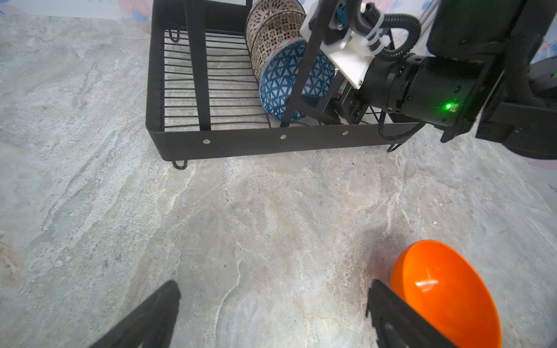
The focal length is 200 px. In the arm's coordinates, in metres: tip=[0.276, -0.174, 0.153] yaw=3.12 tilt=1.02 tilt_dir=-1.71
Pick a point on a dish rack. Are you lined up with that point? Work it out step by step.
Dish rack: at (207, 119)
Where the gripper would land, going straight down: (246, 298)
Gap right in the picture: about -0.057 m
Gap up in the picture: about 0.148 m
Picture right, in the arm's axes = (cos(yaw), sin(yaw)) = (cos(3.12), sin(3.12)) = (-1.000, 0.022)
Picture up, in the arm's axes = (-sin(yaw), cos(yaw)) = (-0.022, -1.000)
Move = gap right * picture right + gap up * picture up = -0.057 * (-1.000, 0.022) + 0.148 * (-0.022, -1.000) = (0.054, -0.149) m
Goal = tip + move = (0.276, -0.174) + (0.054, -0.149) = (0.330, -0.323) m
Distance to move = sqrt(0.054^2 + (-0.149)^2) = 0.158 m
Lined up (within 0.02 m)? 0.158 >= 0.02, so no
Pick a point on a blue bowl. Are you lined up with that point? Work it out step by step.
Blue bowl: at (281, 68)
Where the gripper would land, going straight down: (246, 298)
Gap right in the picture: about 0.022 m
Gap up in the picture: about 0.252 m
Picture right, in the arm's axes = (cos(yaw), sin(yaw)) = (cos(3.12), sin(3.12)) = (-1.000, 0.022)
Picture up, in the arm's axes = (-sin(yaw), cos(yaw)) = (-0.022, -1.000)
Move = gap right * picture right + gap up * picture up = 0.022 * (-1.000, 0.022) + 0.252 * (-0.022, -1.000) = (-0.028, -0.252) m
Goal = tip + move = (0.276, -0.174) + (-0.028, -0.252) = (0.248, -0.426) m
Distance to move = sqrt((-0.028)^2 + (-0.252)^2) = 0.254 m
Lined up (within 0.02 m)? 0.254 >= 0.02, so no
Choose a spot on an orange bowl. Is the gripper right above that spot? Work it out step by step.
Orange bowl: at (436, 280)
Where the gripper would land, going straight down: (246, 298)
Gap right in the picture: about 0.234 m
Gap up in the picture: about 0.017 m
Picture right, in the arm's axes = (cos(yaw), sin(yaw)) = (cos(3.12), sin(3.12)) = (-1.000, 0.022)
Picture up, in the arm's axes = (-sin(yaw), cos(yaw)) = (-0.022, -1.000)
Move = gap right * picture right + gap up * picture up = 0.234 * (-1.000, 0.022) + 0.017 * (-0.022, -1.000) = (-0.234, -0.012) m
Goal = tip + move = (0.276, -0.174) + (-0.234, -0.012) = (0.042, -0.186) m
Distance to move = sqrt((-0.234)^2 + (-0.012)^2) = 0.234 m
Lined up (within 0.02 m)? 0.234 >= 0.02, so no
